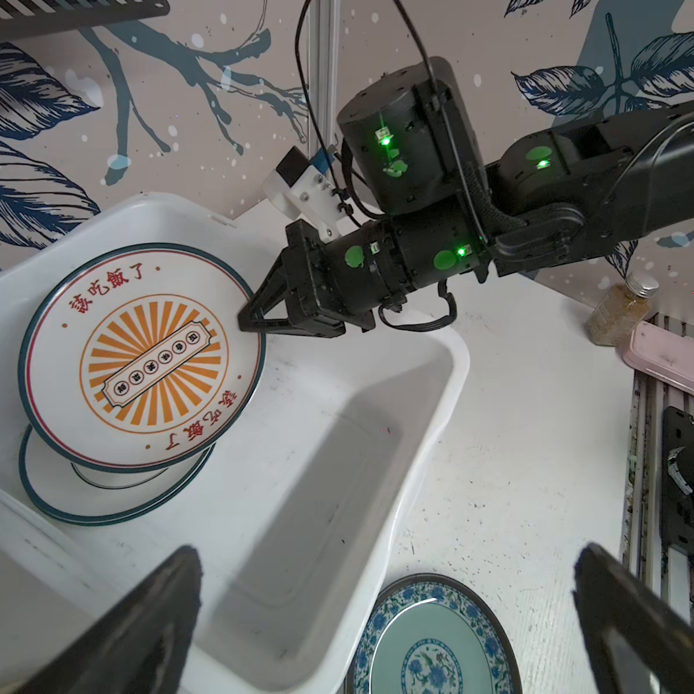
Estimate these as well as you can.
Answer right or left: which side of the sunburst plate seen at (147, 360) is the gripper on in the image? right
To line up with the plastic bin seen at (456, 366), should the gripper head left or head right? right
